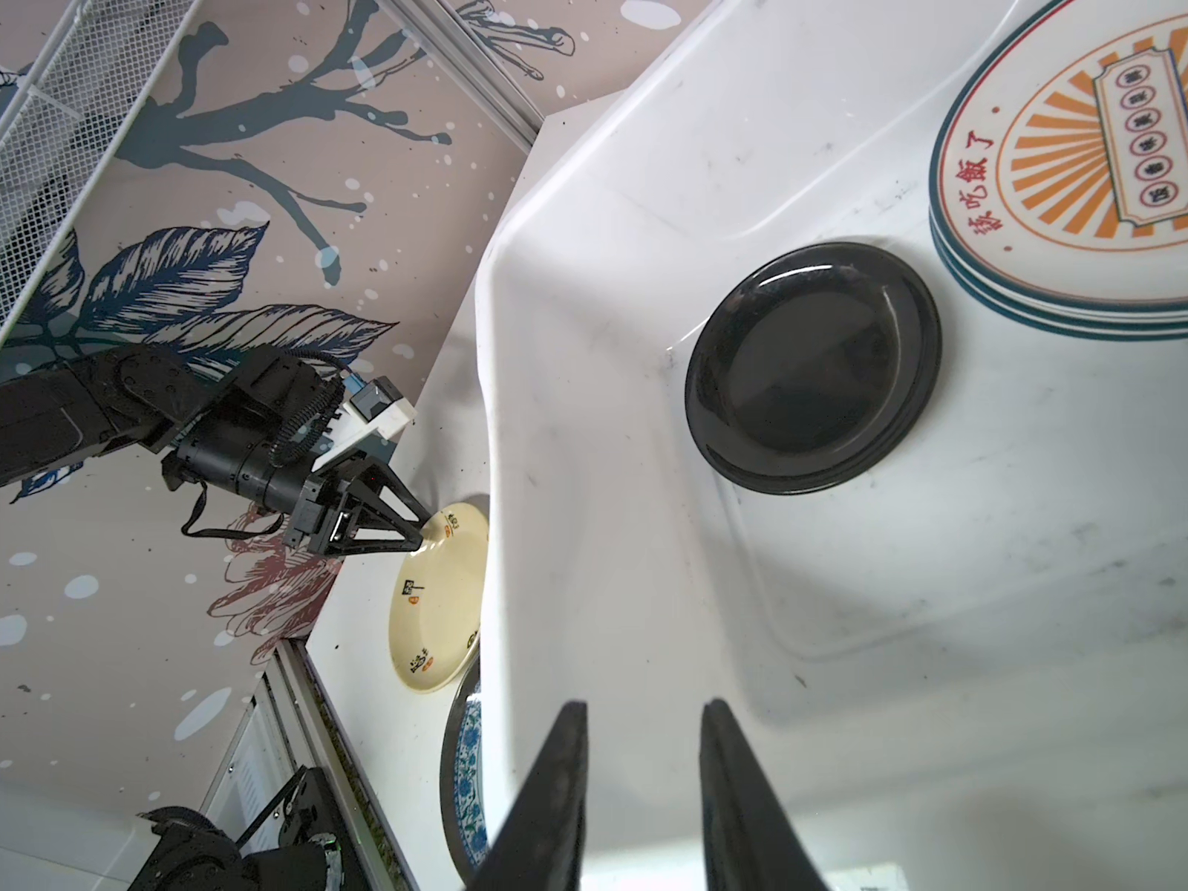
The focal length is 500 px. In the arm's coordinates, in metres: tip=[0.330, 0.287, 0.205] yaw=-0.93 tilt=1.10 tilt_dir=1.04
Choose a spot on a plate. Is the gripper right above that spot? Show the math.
Plate: pixel (434, 614)
Spot straight below the gripper: (889, 725)
Gap right in the image ~ -0.374 m
Gap up in the image ~ 0.088 m
Image right, in the arm's axes = (cos(yaw), sin(yaw)) = (cos(-0.93), sin(-0.93)) = (0.598, -0.802)
Image up, in the arm's axes = (-sin(yaw), cos(yaw)) = (0.802, 0.598)
Move = gap right * image right + gap up * image up = -0.374 * (0.598, -0.802) + 0.088 * (0.802, 0.598) = (-0.153, 0.353) m
New position = tip + move = (0.330, 0.287) + (-0.153, 0.353) = (0.177, 0.640) m
Distance to move = sqrt((-0.153)**2 + 0.353**2) = 0.385 m
Lined up (within 0.02 m)? 0.385 >= 0.02, so no
